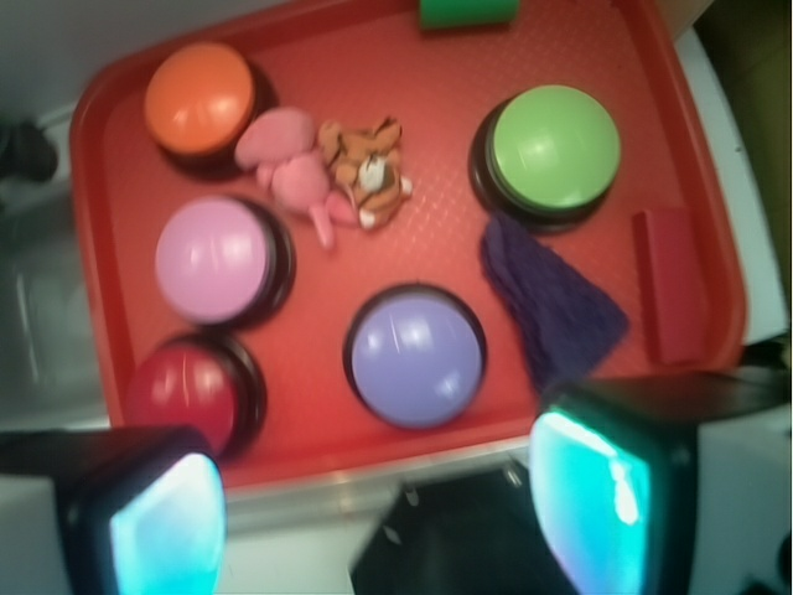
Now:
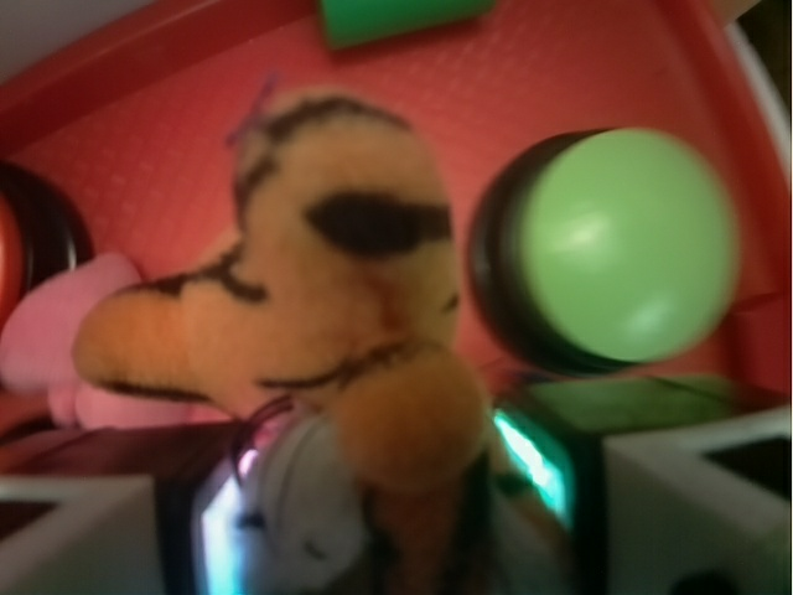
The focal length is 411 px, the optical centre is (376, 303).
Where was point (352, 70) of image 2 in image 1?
[431, 42]
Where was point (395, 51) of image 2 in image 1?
[457, 35]
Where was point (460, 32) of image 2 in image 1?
[496, 29]
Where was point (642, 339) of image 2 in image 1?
[555, 192]
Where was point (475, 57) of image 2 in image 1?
[502, 44]
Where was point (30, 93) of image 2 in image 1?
[257, 26]
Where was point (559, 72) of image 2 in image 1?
[552, 58]
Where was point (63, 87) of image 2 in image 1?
[276, 26]
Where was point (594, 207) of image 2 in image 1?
[539, 120]
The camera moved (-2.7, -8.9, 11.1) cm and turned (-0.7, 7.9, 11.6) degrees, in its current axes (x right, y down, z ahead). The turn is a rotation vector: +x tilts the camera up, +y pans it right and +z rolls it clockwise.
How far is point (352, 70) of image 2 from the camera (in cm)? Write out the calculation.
Same point in image 1: (431, 42)
Lens distortion: too large to triangulate
Depth ≈ 14.7 cm
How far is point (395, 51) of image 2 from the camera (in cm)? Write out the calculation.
Same point in image 1: (457, 35)
Lens distortion: too large to triangulate
Depth ≈ 14.7 cm
